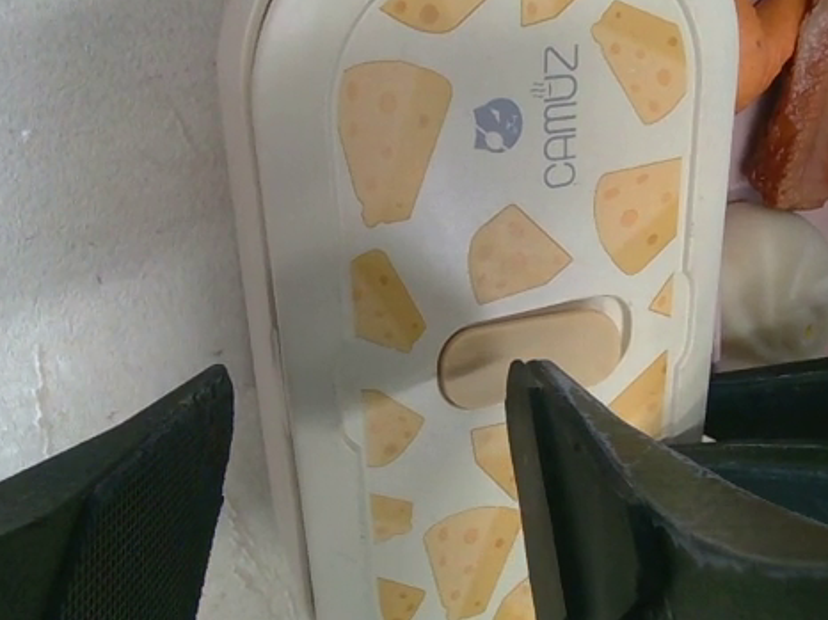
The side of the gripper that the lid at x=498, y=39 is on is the right.
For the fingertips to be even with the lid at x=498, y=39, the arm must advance 4.0 cm.
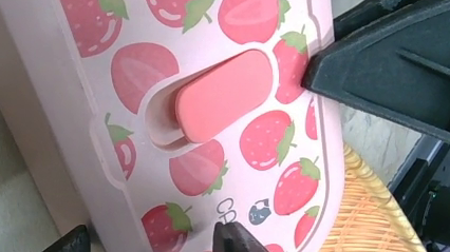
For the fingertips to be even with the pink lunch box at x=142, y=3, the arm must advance 2.7 cm.
